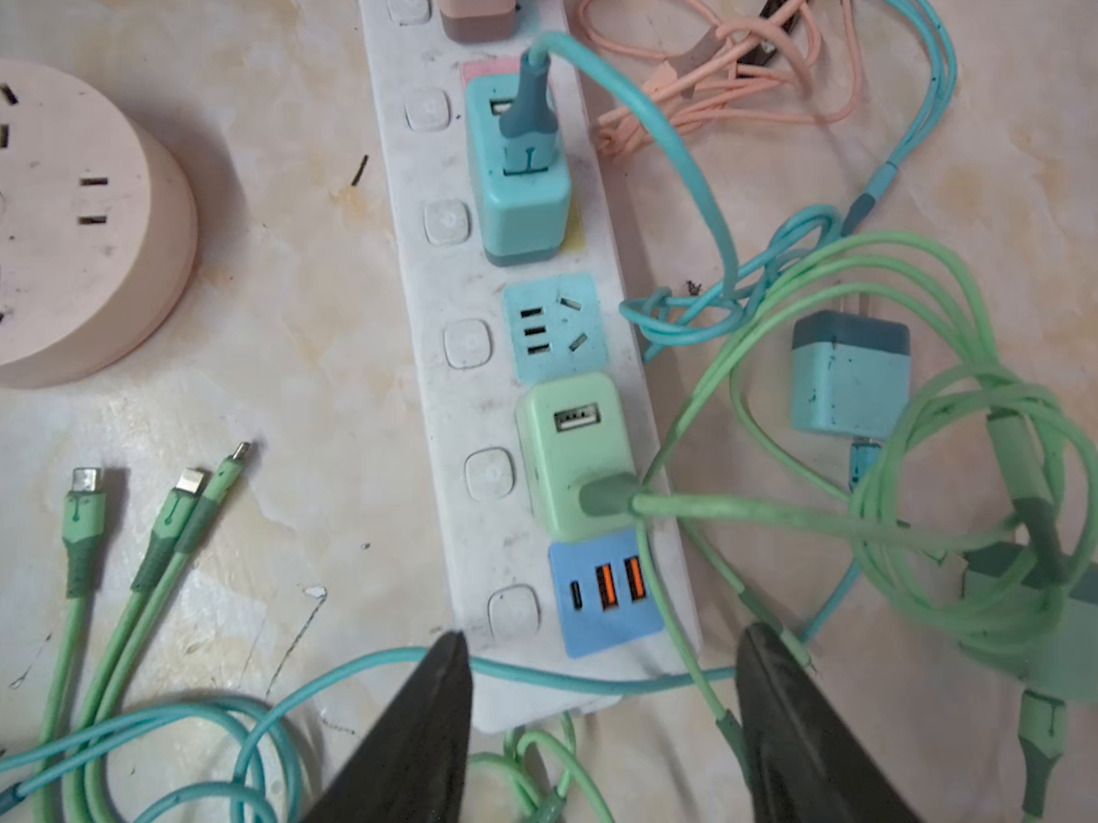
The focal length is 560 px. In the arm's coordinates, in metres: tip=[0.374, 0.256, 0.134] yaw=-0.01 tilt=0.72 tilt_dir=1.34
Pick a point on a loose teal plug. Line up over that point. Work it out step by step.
Loose teal plug: at (846, 375)
Going straight down, the gripper lands at: (555, 580)
Gap right in the image ≈ 0.112 m
Gap up in the image ≈ 0.069 m
Image right, in the arm's axes = (cos(yaw), sin(yaw)) = (cos(-0.01), sin(-0.01)) = (1.000, -0.010)
Image up, in the arm's axes = (-sin(yaw), cos(yaw)) = (0.010, 1.000)
Move = gap right * image right + gap up * image up = 0.112 * (1.000, -0.010) + 0.069 * (0.010, 1.000) = (0.113, 0.068) m
Target = tip + move = (0.374, 0.256) + (0.113, 0.068) = (0.487, 0.324) m
Length of the move = sqrt(0.113^2 + 0.068^2) = 0.132 m
Lined up to begin with (within 0.02 m)? 0.132 >= 0.02, so no
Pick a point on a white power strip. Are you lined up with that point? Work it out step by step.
White power strip: at (424, 349)
Going straight down, the gripper lands at: (555, 580)
Gap right in the image ≈ -0.047 m
Gap up in the image ≈ 0.071 m
Image right, in the arm's axes = (cos(yaw), sin(yaw)) = (cos(-0.01), sin(-0.01)) = (1.000, -0.010)
Image up, in the arm's axes = (-sin(yaw), cos(yaw)) = (0.010, 1.000)
Move = gap right * image right + gap up * image up = -0.047 * (1.000, -0.010) + 0.071 * (0.010, 1.000) = (-0.046, 0.071) m
Target = tip + move = (0.374, 0.256) + (-0.046, 0.071) = (0.328, 0.327) m
Length of the move = sqrt((-0.046)^2 + 0.071^2) = 0.085 m
Lined up (within 0.02 m)? 0.085 >= 0.02, so no
